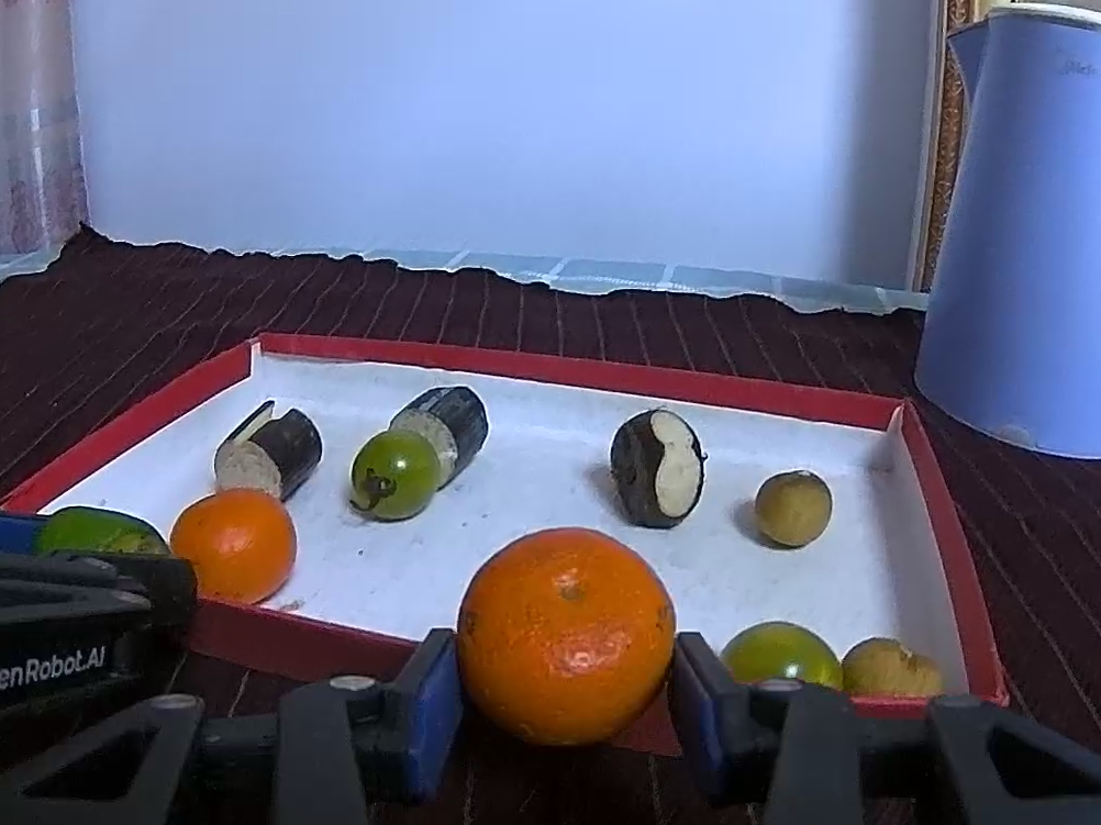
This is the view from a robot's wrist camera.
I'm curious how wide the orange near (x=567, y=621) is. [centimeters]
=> 3.6 cm.
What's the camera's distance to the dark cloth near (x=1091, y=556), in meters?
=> 0.285 m.
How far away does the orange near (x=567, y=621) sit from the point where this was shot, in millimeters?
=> 127 mm.
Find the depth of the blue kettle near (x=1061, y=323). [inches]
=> 14.1 in.
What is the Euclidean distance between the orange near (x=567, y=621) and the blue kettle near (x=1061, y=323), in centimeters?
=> 35.2 cm.
